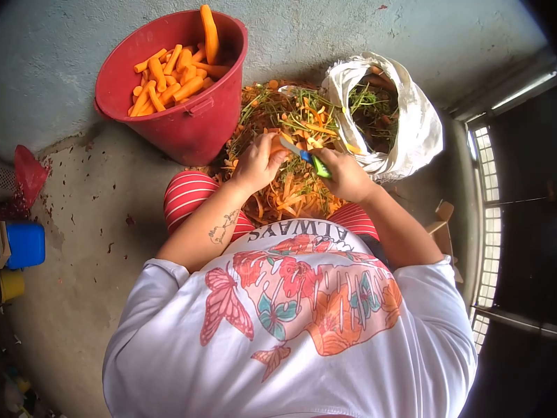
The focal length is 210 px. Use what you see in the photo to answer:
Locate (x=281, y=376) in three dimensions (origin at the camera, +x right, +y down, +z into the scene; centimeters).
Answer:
(0.6, 15.3, 15.2)

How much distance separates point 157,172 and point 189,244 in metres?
0.743

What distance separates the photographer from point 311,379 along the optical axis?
0.488 ft

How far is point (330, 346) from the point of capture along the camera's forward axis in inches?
7.02

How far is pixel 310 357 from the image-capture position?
0.555ft

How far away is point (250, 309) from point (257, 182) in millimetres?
252

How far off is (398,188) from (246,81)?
0.972 metres

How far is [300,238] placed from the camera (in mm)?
358

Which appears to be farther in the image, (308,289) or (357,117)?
(357,117)

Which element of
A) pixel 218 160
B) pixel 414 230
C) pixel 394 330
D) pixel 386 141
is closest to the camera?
pixel 394 330

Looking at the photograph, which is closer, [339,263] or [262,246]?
[339,263]

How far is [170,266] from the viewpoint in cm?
28.8

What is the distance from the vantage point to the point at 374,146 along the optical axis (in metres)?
0.694

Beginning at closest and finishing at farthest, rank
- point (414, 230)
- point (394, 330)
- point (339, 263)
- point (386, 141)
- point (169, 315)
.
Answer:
point (394, 330) < point (169, 315) < point (339, 263) < point (414, 230) < point (386, 141)

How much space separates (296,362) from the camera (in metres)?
0.165

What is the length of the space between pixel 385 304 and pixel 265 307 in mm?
138

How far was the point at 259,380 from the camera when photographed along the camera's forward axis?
0.149 m

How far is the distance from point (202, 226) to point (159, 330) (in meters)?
0.207

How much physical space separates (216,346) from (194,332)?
3.2 cm

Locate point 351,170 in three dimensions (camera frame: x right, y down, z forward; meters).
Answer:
(0.132, -0.068, 0.368)

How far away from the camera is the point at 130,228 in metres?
0.841

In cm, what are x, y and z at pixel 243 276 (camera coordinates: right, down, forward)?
(-4.2, 8.3, 25.1)
